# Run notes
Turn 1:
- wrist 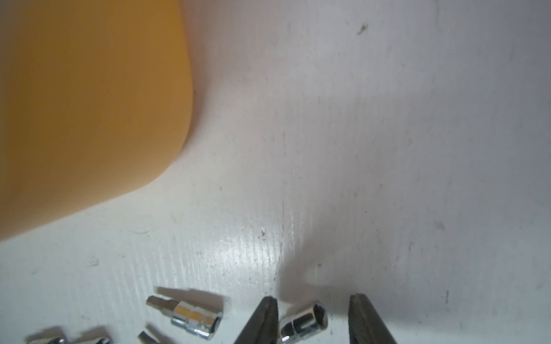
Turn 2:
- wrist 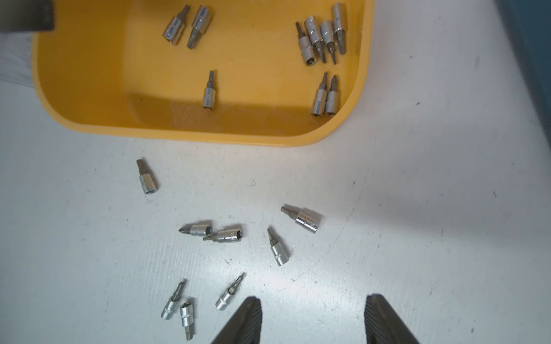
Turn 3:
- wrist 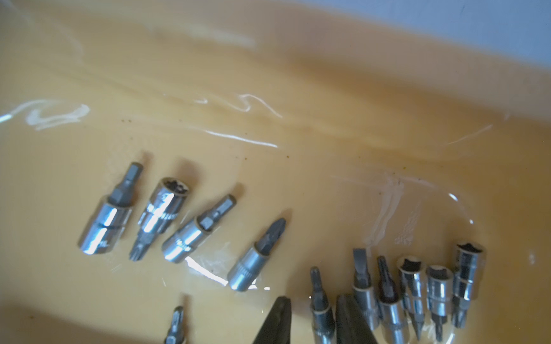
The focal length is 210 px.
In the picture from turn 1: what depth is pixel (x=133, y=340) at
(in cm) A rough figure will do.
12cm.

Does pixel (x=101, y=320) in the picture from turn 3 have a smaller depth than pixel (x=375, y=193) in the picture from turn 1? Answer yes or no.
No.

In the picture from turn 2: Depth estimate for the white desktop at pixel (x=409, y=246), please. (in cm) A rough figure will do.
18cm.

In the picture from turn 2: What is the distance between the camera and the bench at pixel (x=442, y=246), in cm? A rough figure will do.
17cm.

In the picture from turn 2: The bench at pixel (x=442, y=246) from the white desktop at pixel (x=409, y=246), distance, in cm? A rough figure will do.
3cm.

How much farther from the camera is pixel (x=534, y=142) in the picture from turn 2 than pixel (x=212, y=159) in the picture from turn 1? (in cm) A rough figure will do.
6cm.

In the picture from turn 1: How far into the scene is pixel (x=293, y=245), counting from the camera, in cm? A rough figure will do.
10cm.

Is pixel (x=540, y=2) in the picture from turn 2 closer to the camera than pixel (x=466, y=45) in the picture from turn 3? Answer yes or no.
No.

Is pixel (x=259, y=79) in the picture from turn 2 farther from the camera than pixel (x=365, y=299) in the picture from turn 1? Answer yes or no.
Yes.

